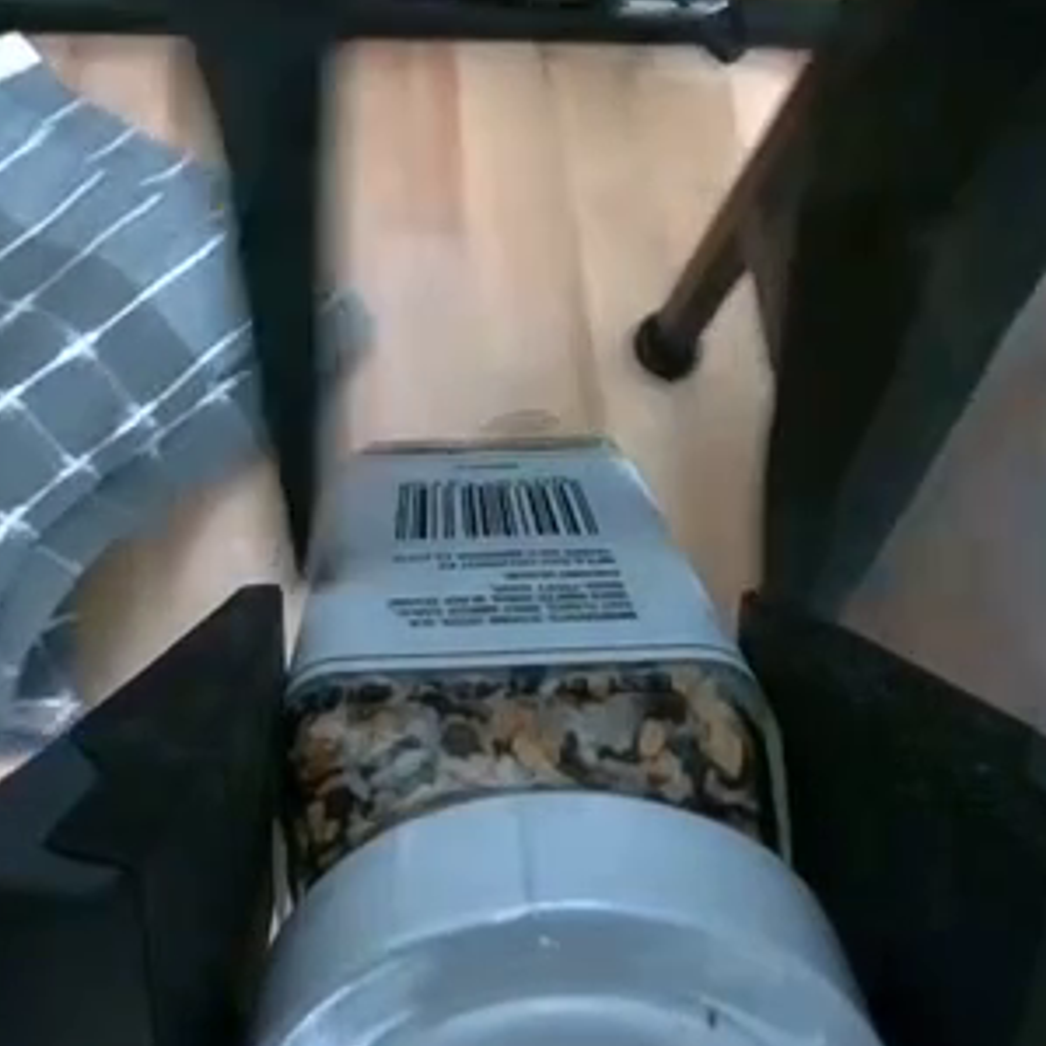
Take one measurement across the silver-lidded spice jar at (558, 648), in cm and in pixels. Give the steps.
Real span ~ 3.5 cm
Endpoints: (293, 674), (722, 633)
Span in the image = sqrt((722 - 293)**2 + (674 - 633)**2) = 431 px
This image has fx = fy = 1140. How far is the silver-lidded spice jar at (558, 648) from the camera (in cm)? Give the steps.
Depth = focal length * real span / span in the image = 1140 * 3.5 / 431 = 9.3 cm
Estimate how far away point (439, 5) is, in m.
0.514
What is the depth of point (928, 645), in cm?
30.2
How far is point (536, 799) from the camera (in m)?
0.077
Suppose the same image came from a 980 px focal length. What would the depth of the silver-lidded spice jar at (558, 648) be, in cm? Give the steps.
Depth = focal length * real span / span in the image = 980 * 3.5 / 431 = 8.0 cm
